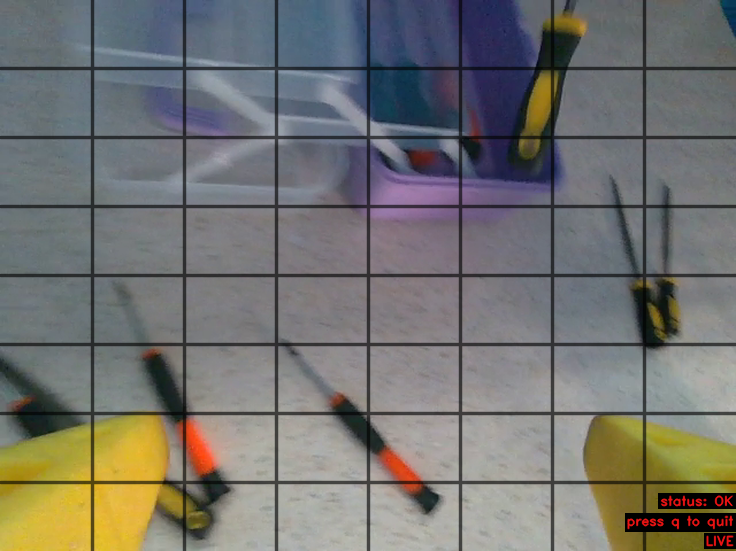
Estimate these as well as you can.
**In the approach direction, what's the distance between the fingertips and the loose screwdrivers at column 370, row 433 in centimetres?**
14.0 centimeters.

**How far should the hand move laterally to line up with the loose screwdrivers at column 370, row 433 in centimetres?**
Left: 0.2 centimeters.

